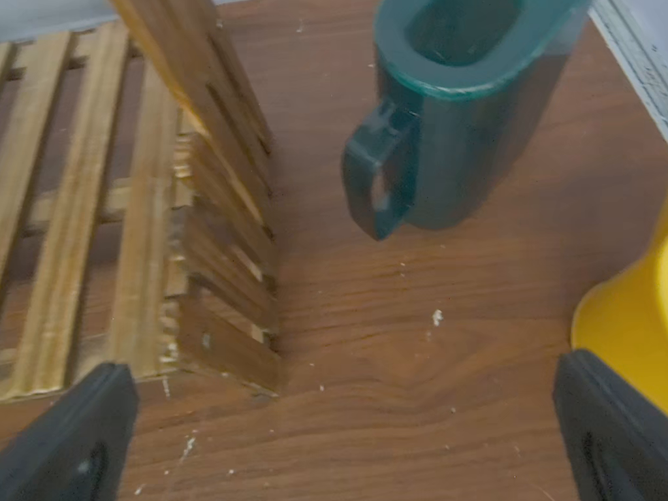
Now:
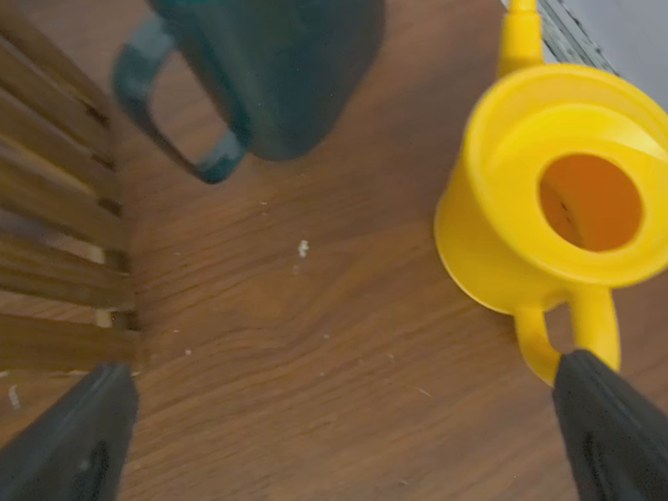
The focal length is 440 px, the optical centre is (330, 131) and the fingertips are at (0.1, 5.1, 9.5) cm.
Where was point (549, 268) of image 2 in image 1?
out of view
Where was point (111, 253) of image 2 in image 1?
[267, 277]
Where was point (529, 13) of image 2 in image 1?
out of view
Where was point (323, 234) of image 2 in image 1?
[458, 308]
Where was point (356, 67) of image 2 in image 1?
[510, 158]
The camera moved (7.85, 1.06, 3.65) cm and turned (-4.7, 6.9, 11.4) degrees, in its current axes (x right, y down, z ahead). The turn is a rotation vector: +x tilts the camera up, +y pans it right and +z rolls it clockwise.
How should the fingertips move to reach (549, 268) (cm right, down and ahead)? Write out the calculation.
Same point in image 1: out of view, so can't triangulate
Estimated depth ≈ 17.3 cm
Right of the camera ≈ 8.6 cm
Down from the camera ≈ 5.0 cm
Offset = (right, down, depth) − fingertips = (8.6, 5.0, 17.3) − (0.1, 5.1, 9.5) = (8.5, -0.1, 7.8) cm
Between the fingers? no
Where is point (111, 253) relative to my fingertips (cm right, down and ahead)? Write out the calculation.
Same point in image 1: (267, 277)
Lens distortion: small
Corrected for the turn = (267, 277) rotated by (4.7, -6.9, -11.4) degrees = (241, 255)
Shift in x = 241 − 111 = 130 px
Pixels from centre = 241 − 330 = -89 px
Depth = (focal length × move right − pixels from centre × move ahead) ÷ shift = (440 × 7.85 − (-89) × 3.65) ÷ 130 = (3454 − (-324.85)) ÷ 130 = 3778.85 ÷ 130 = 29.1 cm
Right of the camera ≈ -14.5 cm
Down from the camera ≈ 7.6 cm
Offset = (right, down, depth) − fingertips = (-14.5, 7.6, 29.1) − (0.1, 5.1, 9.5) = (-14.6, 2.5, 19.6) cm
Between the fingers? no
